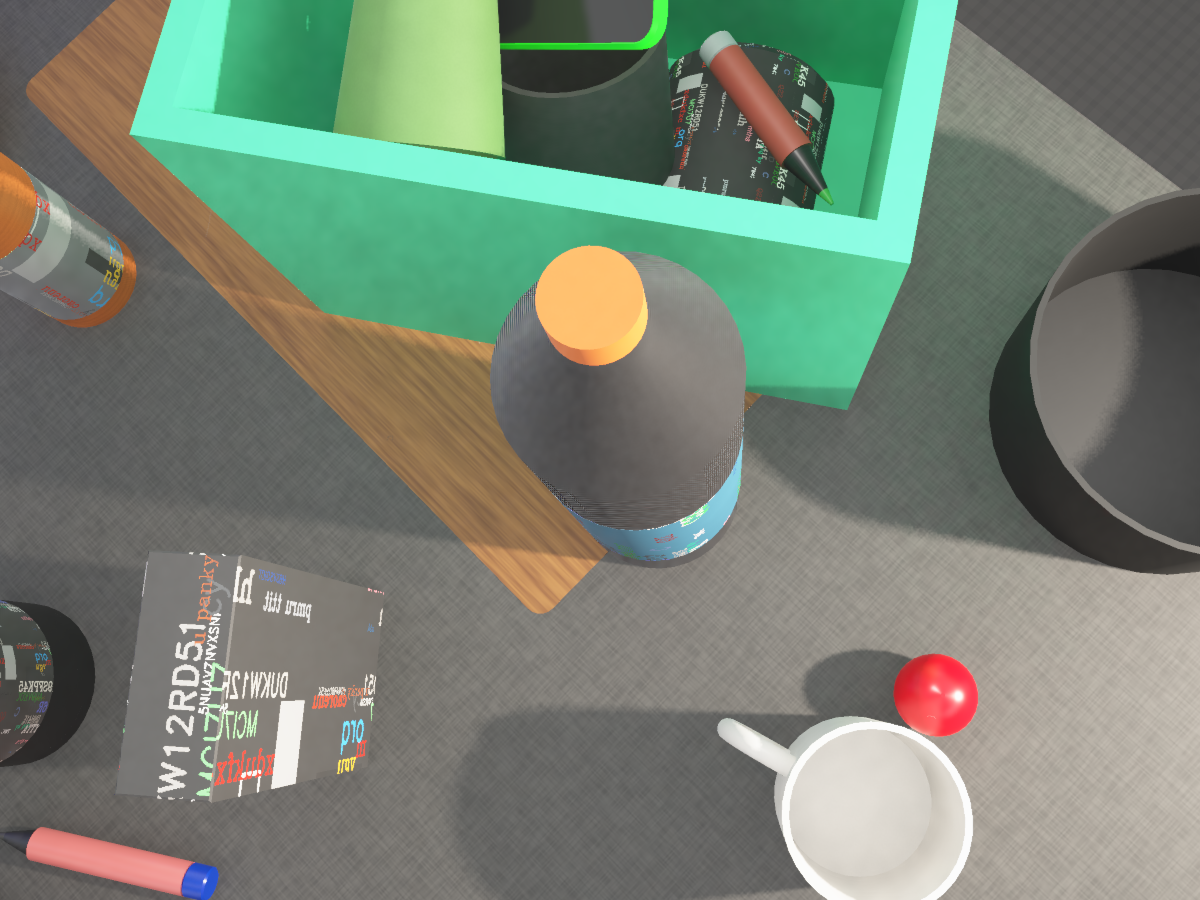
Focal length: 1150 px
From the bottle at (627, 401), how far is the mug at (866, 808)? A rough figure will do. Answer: 32 cm
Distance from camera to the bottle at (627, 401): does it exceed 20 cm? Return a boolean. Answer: True
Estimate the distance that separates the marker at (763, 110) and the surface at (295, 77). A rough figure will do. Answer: 22 cm
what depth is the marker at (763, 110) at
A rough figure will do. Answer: 54 cm
